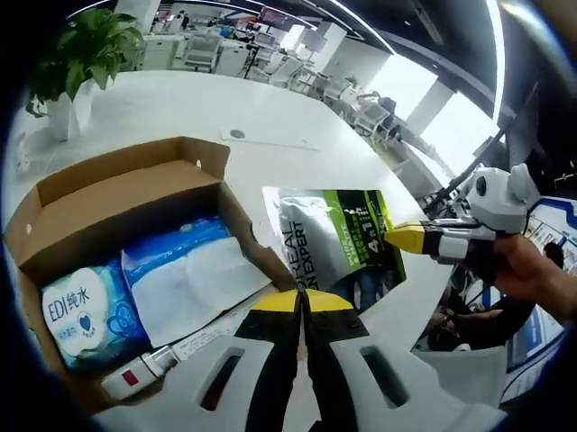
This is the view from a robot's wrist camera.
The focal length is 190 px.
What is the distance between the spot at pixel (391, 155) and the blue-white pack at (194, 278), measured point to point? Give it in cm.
478.4 cm
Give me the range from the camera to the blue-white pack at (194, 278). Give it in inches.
5.5 in
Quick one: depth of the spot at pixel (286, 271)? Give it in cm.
16.5 cm
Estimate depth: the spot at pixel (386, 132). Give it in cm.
328.3 cm
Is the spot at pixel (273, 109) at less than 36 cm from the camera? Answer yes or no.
no
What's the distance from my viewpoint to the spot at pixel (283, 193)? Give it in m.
0.144 m
